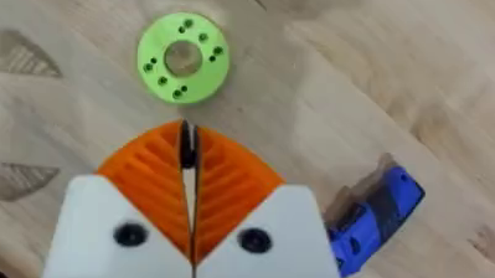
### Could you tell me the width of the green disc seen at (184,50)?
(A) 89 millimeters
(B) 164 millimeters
(A) 89 millimeters

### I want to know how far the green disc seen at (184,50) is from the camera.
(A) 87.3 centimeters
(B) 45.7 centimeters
(B) 45.7 centimeters

